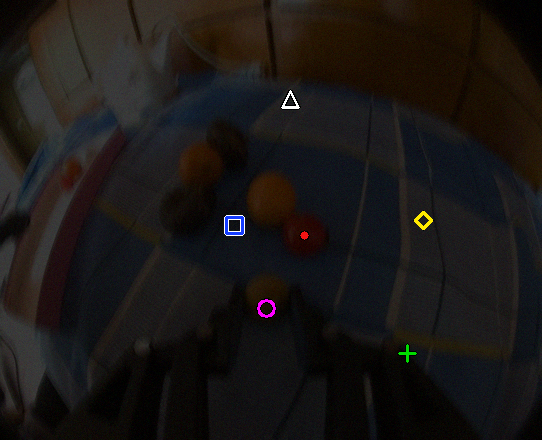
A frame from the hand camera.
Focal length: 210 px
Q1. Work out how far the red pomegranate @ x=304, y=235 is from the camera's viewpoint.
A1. 123 millimeters

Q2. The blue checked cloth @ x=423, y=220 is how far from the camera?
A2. 142 millimeters

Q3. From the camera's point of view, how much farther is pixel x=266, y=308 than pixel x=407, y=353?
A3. 47 millimeters

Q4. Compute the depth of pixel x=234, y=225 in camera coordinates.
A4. 153 millimeters

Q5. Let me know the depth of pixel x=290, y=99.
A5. 261 millimeters

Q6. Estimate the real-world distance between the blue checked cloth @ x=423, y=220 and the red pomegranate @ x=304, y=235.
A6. 115 millimeters

